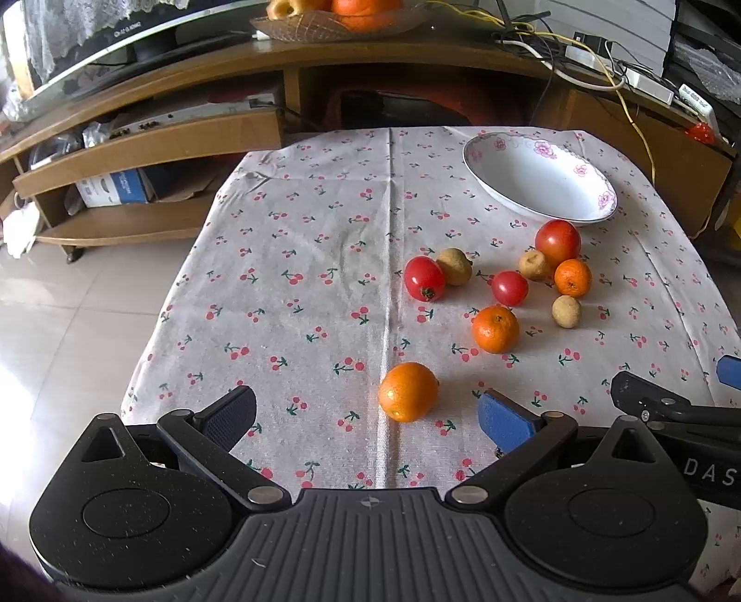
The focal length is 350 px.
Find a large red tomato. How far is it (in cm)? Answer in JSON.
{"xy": [423, 274], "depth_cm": 24.1}
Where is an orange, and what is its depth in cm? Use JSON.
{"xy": [407, 391], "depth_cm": 18.6}
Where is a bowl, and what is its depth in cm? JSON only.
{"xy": [533, 176], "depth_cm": 36.1}
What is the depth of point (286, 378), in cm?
21.9
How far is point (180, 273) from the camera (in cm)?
27.6
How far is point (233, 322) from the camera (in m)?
0.245
